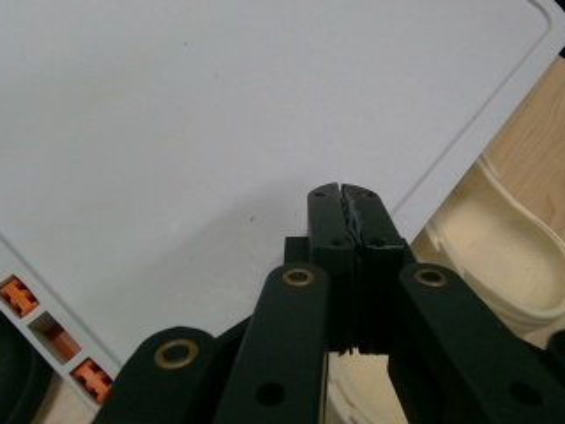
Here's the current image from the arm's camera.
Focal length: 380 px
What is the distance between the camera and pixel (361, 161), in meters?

Its depth is about 0.124 meters.

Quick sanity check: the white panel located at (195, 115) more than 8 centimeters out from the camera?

yes

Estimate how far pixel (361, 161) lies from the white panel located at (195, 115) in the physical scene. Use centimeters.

The distance is about 5.5 centimeters.

